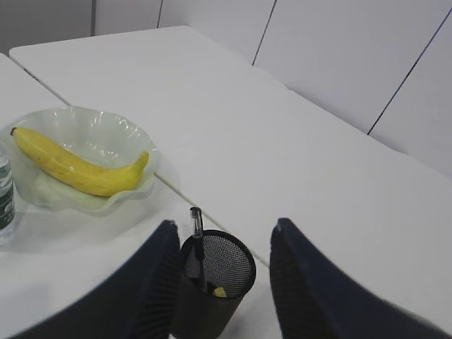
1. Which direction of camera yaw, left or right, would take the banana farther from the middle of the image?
right
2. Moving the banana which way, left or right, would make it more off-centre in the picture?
left
